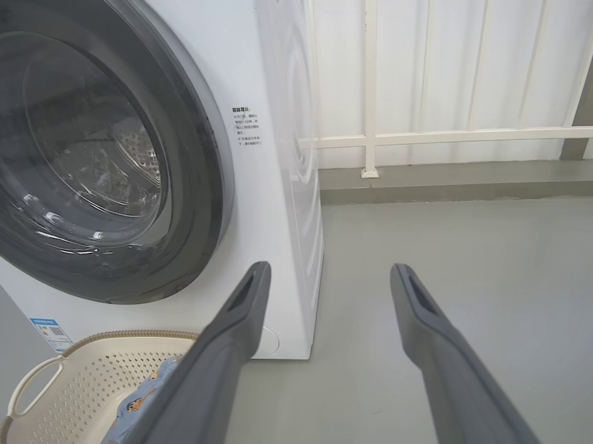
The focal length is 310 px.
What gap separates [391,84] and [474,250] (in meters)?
0.658

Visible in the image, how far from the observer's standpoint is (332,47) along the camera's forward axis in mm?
1046

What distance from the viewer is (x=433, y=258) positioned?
845 millimetres

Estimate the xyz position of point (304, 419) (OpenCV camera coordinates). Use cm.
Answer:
(1.4, 33.6, 51.0)

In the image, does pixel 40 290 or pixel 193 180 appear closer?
pixel 193 180

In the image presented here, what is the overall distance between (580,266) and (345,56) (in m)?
0.962

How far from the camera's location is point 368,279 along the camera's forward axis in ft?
2.638

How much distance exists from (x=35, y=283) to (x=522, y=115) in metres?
1.479

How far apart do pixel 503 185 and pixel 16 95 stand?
1317 millimetres

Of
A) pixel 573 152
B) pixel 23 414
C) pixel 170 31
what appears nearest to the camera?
pixel 170 31

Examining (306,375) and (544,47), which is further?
(544,47)

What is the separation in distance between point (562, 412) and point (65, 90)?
0.890 metres

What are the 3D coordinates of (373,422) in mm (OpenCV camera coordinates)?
(126, 332, 486)

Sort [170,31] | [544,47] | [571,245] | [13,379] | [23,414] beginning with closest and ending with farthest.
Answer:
[170,31]
[23,414]
[13,379]
[571,245]
[544,47]

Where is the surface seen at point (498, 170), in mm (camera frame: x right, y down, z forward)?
(805, -206, 1148)

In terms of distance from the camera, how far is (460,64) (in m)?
1.015

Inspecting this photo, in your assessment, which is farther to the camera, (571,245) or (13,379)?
(571,245)

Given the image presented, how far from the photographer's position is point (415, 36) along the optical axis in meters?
1.000

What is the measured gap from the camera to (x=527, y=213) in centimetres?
98.4

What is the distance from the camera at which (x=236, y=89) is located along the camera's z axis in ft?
1.163

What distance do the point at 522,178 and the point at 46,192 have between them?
136.8cm

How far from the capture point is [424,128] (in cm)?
114.2

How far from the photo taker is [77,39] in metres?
0.333
